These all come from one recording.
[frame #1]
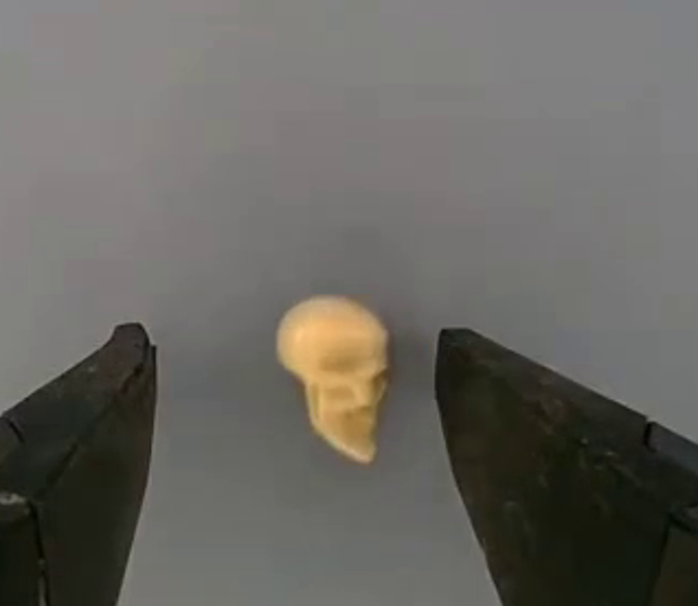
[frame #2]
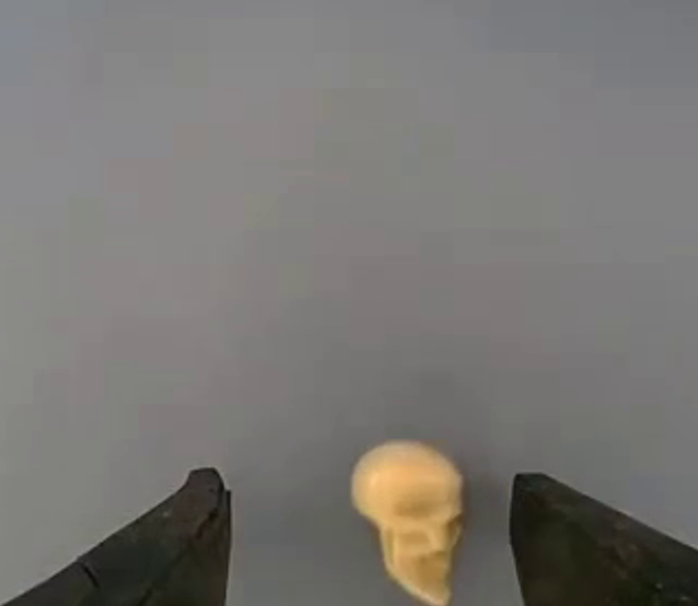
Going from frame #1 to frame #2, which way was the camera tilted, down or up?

Up

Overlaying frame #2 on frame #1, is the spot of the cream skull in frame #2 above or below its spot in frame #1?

Below

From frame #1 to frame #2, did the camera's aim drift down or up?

Up

